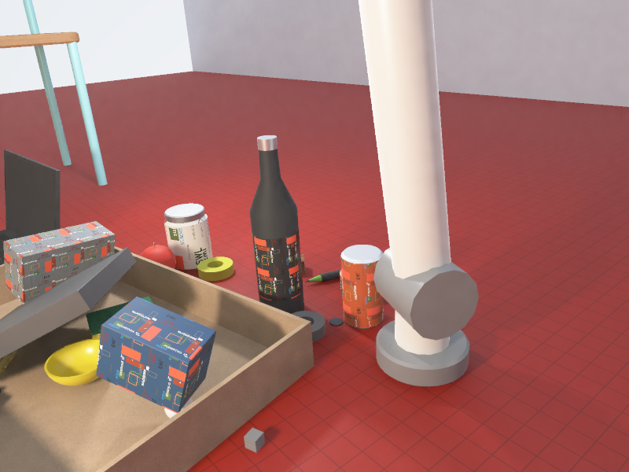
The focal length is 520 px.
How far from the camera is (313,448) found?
61.1cm

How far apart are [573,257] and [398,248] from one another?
547 mm

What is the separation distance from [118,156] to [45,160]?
0.934 feet

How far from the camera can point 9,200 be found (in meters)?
1.276

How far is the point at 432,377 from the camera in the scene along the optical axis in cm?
68.9

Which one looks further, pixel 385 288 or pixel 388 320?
pixel 388 320

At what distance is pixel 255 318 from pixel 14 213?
808 millimetres

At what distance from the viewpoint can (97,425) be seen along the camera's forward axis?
2.170 feet

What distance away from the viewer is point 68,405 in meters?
0.700

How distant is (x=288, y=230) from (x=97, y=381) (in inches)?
13.82

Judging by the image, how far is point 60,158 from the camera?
206.5 cm

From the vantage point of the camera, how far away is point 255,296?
954 millimetres

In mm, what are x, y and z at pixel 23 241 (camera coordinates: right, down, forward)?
(-491, 10, 879)

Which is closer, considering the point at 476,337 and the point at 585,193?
the point at 476,337

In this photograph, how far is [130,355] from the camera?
2.015 feet

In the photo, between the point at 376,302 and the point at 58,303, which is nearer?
the point at 58,303

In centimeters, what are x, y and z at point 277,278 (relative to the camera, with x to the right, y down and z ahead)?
(-5.9, 6.9, 83.8)
